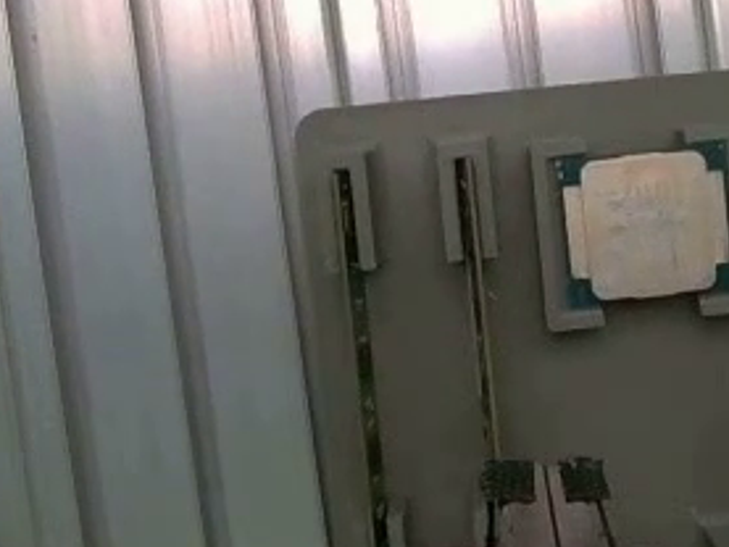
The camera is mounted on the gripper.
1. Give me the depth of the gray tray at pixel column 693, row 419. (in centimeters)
32.2
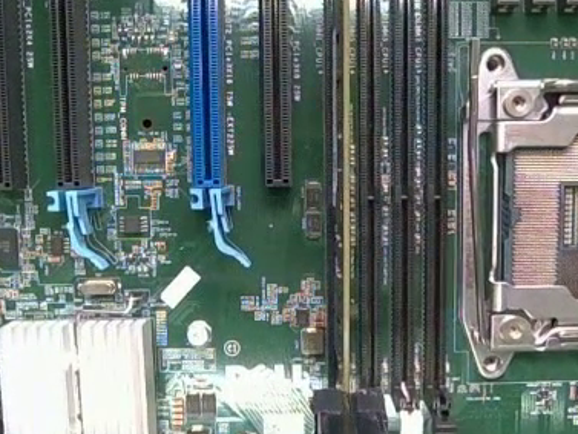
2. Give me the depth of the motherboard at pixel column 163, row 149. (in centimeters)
18.8
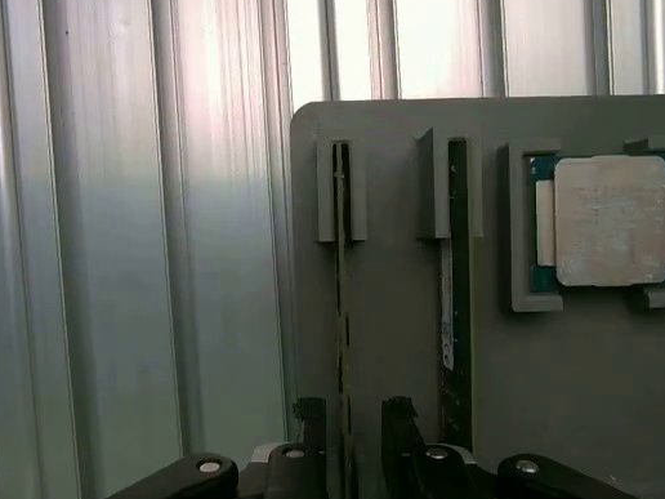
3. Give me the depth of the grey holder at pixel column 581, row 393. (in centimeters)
18.2
